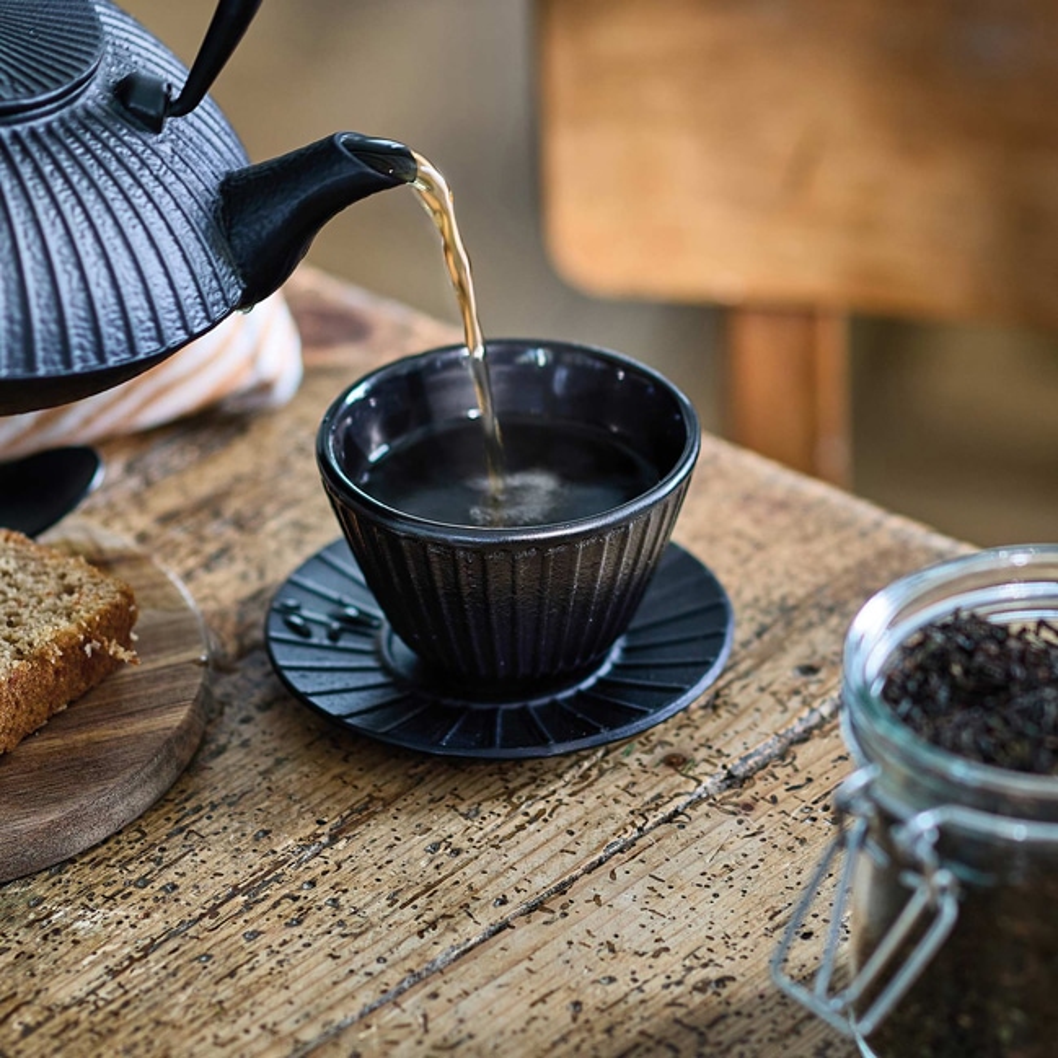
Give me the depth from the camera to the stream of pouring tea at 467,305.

18.4 in

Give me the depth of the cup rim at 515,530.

17.0 in

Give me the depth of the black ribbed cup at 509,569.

17.3 in

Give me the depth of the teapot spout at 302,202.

16.6 in

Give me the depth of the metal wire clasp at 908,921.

13.9 in

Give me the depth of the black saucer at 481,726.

18.3 in

